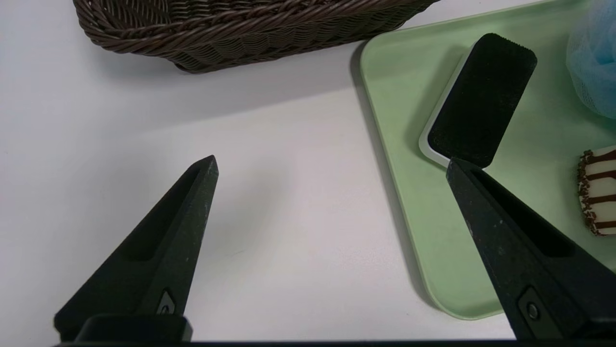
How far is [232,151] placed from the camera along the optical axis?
0.291m

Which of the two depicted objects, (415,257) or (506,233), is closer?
(506,233)

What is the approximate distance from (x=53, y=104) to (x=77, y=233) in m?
0.134

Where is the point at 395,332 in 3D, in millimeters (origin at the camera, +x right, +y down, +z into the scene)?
(73, 129, 254)

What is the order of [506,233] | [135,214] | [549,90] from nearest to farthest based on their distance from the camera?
1. [506,233]
2. [135,214]
3. [549,90]

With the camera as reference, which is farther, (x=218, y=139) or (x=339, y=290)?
(x=218, y=139)

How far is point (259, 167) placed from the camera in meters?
0.287

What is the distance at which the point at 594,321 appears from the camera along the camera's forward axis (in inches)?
2.41

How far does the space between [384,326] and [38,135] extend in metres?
0.365

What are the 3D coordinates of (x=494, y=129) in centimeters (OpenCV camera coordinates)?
(15.9, -3.9, 26.1)

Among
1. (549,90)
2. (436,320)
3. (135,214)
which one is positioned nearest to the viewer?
(436,320)

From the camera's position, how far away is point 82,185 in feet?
0.932

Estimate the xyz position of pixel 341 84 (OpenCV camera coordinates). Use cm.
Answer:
(3.4, -9.0, 30.7)

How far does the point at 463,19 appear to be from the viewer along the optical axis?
313 mm

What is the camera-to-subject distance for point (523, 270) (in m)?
0.079

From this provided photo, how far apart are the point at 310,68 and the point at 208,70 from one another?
100mm

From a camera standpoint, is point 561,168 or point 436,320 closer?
point 436,320

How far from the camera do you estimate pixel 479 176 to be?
108 mm

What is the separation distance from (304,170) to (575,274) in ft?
0.748

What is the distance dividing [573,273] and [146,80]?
0.347 m

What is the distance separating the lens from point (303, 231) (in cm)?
27.4

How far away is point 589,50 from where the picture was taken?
0.265 metres

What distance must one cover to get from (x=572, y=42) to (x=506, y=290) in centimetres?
30.7
